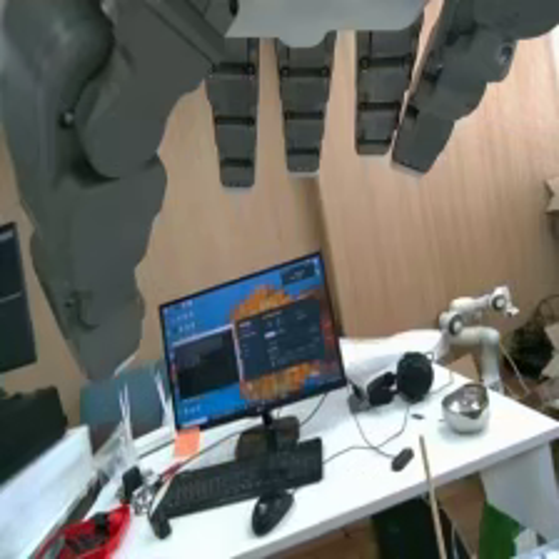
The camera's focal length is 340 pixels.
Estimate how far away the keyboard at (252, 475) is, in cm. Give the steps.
Real size ≈ 43.0 cm
Edge pixels: (163, 498), (321, 459)
Size in the image = sqrt((321 - 163)^2 + (498 - 459)^2) = 163 px
Depth = focal length * real size / size in the image = 340 * 43.0 / 163 = 89.7 cm
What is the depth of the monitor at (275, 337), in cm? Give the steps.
Real size ≈ 52.9 cm
Edge pixels: (170, 373), (334, 318)
Size in the image = sqrt((334 - 170)^2 + (373 - 318)^2) = 173 px
Depth = focal length * real size / size in the image = 340 * 52.9 / 173 = 104.0 cm
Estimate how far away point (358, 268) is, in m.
2.600
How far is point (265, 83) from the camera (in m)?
2.802
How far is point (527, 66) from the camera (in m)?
2.810
